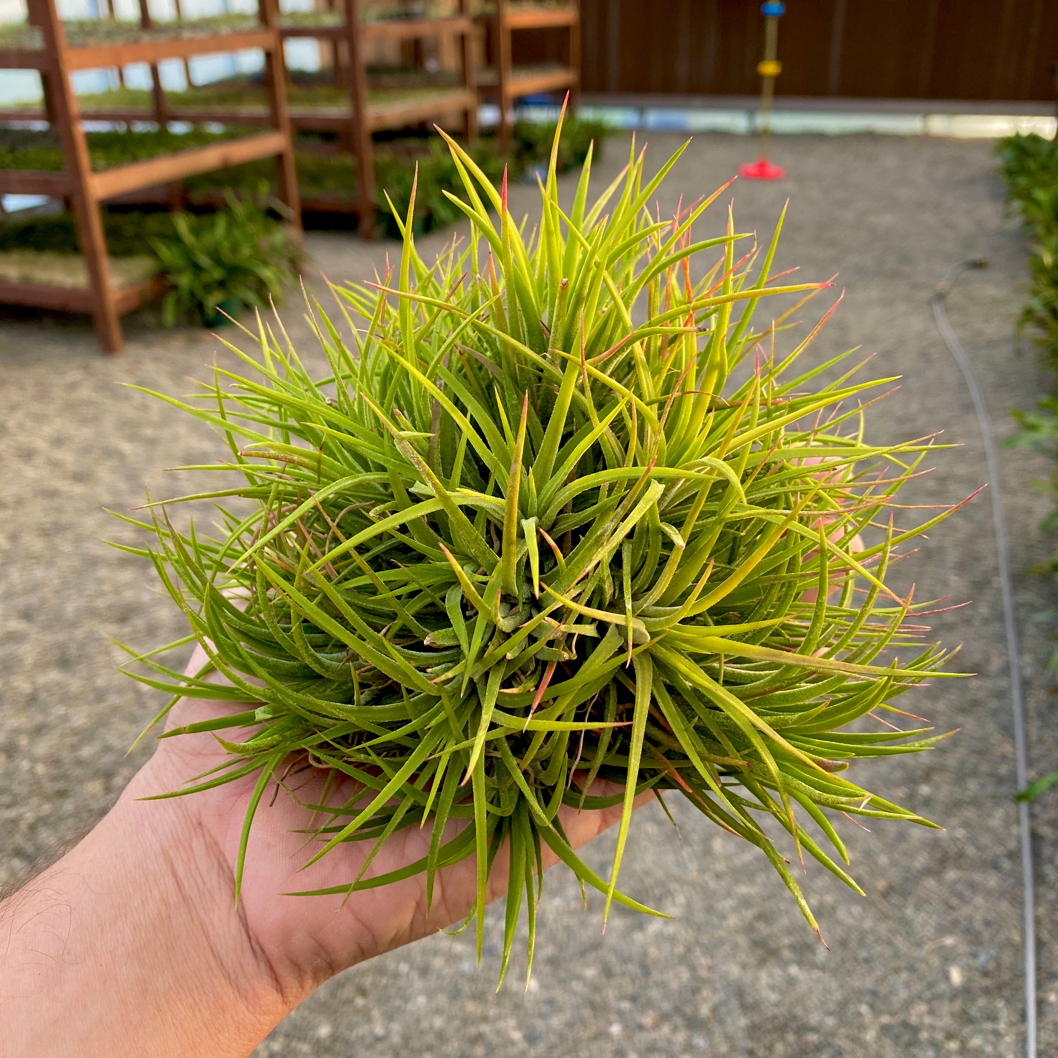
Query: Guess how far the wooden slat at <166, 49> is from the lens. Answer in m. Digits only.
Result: 4.25
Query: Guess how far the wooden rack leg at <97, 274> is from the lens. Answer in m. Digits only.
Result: 4.20
